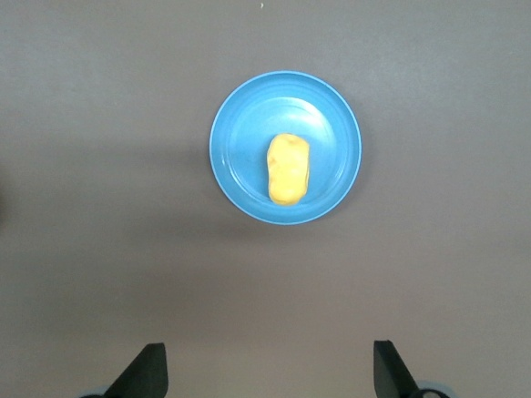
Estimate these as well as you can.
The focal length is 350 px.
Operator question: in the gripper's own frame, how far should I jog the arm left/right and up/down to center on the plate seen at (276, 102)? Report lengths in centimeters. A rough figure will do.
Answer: The gripper should go 1 centimeter to the left and 18 centimeters up.
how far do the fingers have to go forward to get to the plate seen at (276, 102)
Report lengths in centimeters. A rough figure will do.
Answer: That'd be 31 centimeters.
